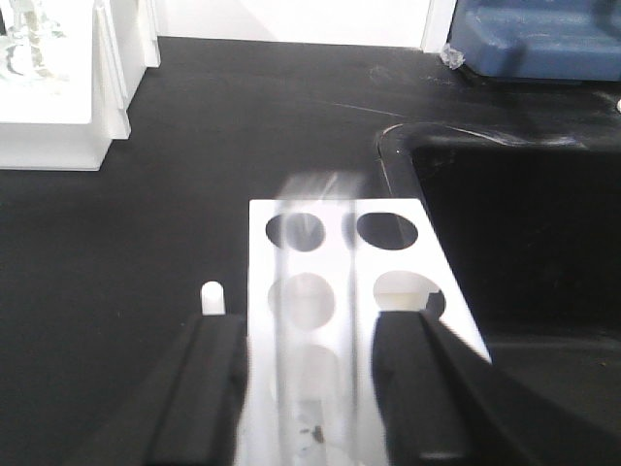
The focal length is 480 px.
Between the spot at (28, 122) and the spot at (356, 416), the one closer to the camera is the spot at (356, 416).
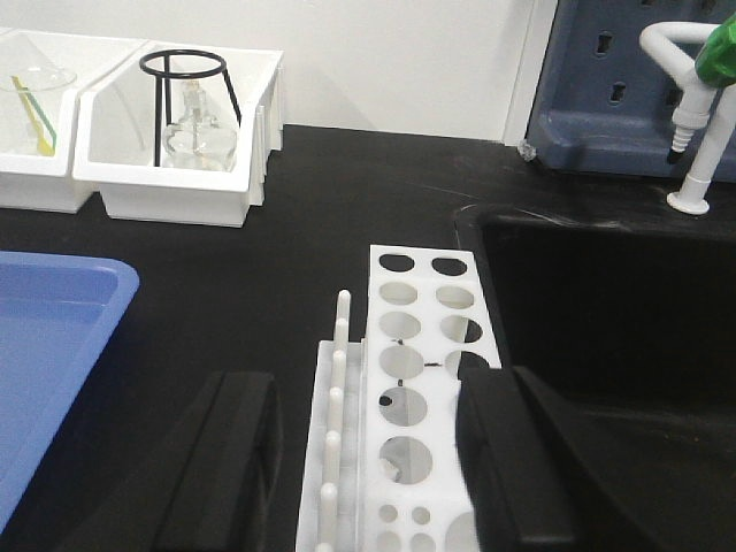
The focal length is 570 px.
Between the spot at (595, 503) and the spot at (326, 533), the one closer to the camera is the spot at (595, 503).
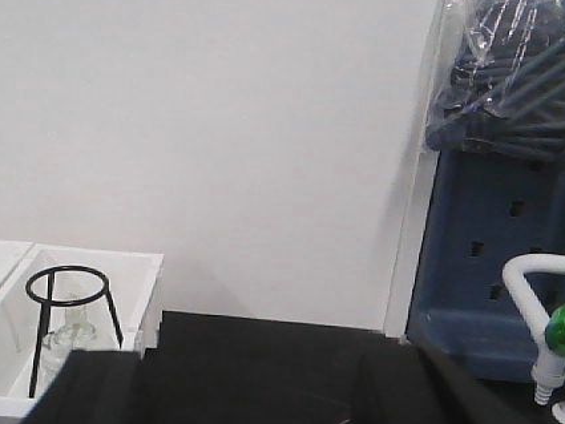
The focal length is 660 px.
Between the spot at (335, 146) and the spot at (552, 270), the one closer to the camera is the spot at (552, 270).
